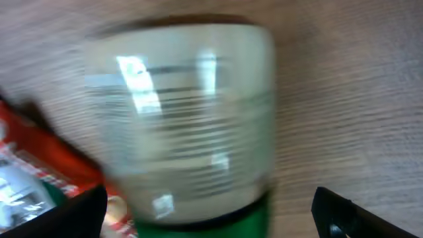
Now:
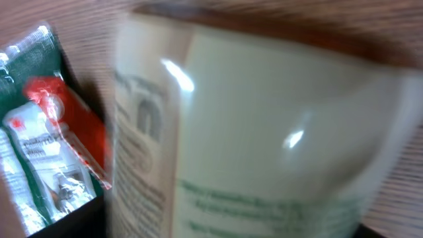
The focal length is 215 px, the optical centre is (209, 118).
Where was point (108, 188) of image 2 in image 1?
[72, 190]
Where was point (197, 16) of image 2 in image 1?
[120, 22]
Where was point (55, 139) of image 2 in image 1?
[0, 166]
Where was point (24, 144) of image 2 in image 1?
out of view
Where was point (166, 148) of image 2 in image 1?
[119, 137]
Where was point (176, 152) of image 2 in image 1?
[129, 137]
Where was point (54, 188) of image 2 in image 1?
[6, 222]
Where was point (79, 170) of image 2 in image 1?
[36, 190]
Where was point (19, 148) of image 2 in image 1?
out of view
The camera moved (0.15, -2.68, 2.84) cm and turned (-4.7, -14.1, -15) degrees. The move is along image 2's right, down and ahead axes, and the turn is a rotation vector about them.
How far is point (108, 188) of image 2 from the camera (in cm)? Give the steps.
Match in image 1: (72, 190)
Lens distortion: small
Without the rotation = (72, 190) rotated by (4.7, 14.1, 15) degrees = (129, 138)
Disparity in y = 138 - 188 = -50 px
Pixels from centre = 138 - 118 = 20 px
Depth = (focal length * move down - pixels from centre * move ahead) / disparity = (215 * (-2.68) - 20 * 2.84) / (-50) = (-576.2 - 56.8) / (-50) = -633 / (-50) = 12.7 cm
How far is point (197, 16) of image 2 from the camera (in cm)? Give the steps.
Match in image 1: (120, 22)
Lens distortion: small
Without the rotation = (120, 22) rotated by (4.7, 14.1, 15) degrees = (203, -7)
Disparity in y = -7 - 16 = -23 px
Pixels from centre = -7 - 118 = -125 px
Depth = (focal length * move down - pixels from centre * move ahead) / disparity = (215 * (-2.68) - (-125) * 2.84) / (-23) = (-576.2 - (-355)) / (-23) = -221.2 / (-23) = 9.6 cm
